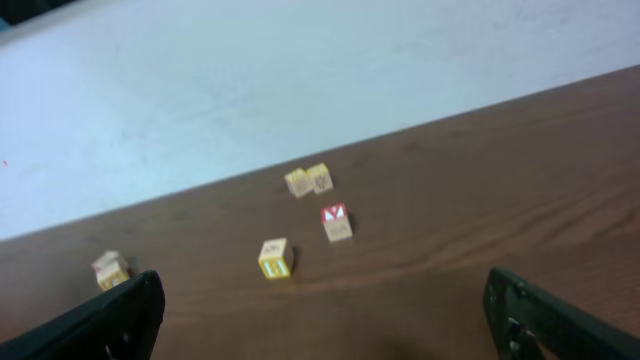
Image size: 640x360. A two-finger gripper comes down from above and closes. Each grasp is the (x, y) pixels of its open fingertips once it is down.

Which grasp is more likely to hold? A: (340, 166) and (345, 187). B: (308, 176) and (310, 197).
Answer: B

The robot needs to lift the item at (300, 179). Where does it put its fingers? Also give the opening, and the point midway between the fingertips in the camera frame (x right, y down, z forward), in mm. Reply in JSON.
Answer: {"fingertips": [[288, 197], [332, 176]], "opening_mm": 76, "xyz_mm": [-10, 12, 506]}

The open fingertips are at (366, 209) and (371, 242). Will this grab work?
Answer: No

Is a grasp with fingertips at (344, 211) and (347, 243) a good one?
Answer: Yes

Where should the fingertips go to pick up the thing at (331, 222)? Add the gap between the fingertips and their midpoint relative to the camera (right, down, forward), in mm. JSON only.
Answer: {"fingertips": [[310, 233], [365, 215]], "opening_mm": 71, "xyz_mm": [26, 57, 404]}

